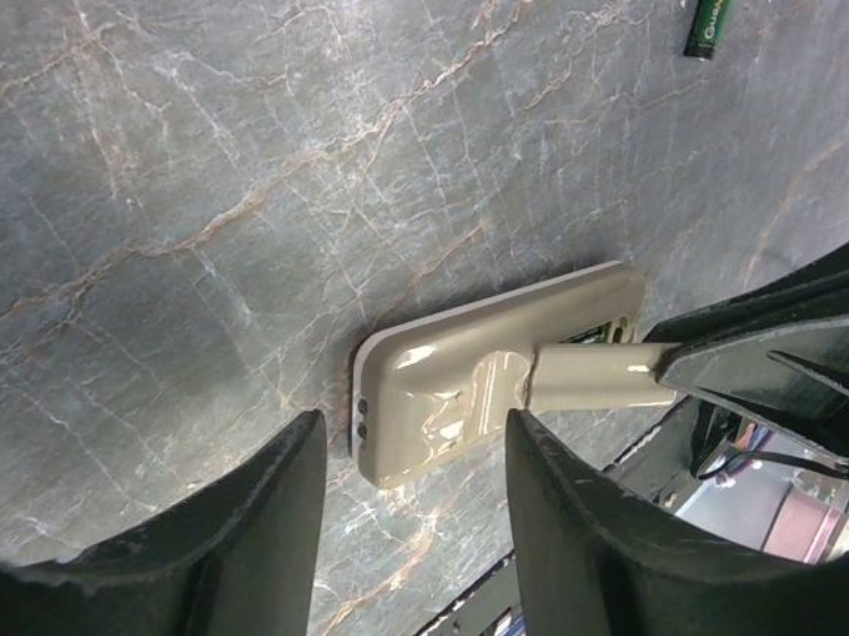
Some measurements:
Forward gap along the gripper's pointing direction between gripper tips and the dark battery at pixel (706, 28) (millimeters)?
around 151 millimeters
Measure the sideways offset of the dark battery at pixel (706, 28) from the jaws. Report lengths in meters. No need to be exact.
0.10 meters right
